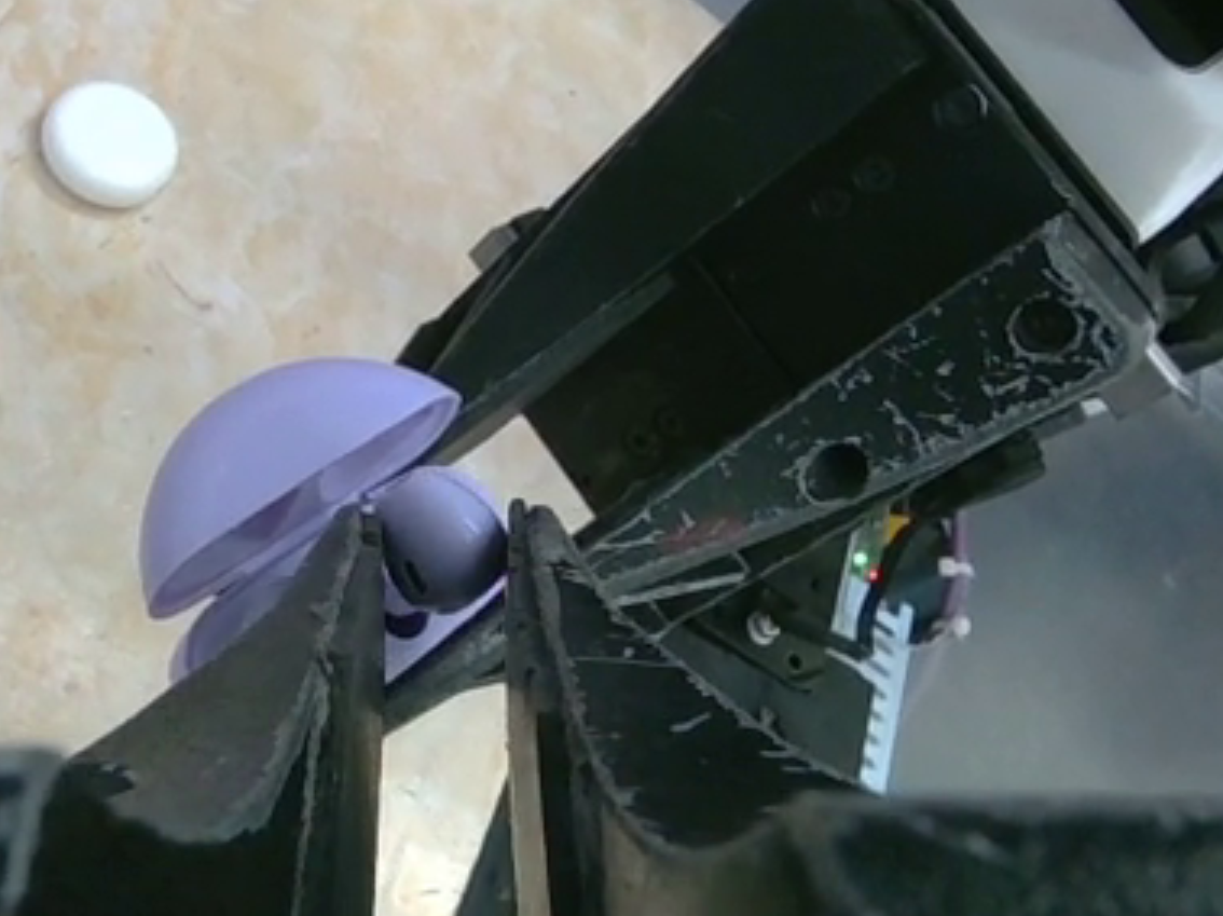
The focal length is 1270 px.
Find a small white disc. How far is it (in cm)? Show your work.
Pixel: (111, 147)
Endpoints: (54, 107), (167, 183)
Size in pixels = sqrt((167 - 54)^2 + (183 - 107)^2) = 136 px
Physical size ≈ 4.8 cm
Depth = focal length * physical size / size in pixels = 1270 * 4.8 / 136 = 44.8 cm
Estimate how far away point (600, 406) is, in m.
0.222
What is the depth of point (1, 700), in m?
0.377
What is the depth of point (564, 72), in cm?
62.6
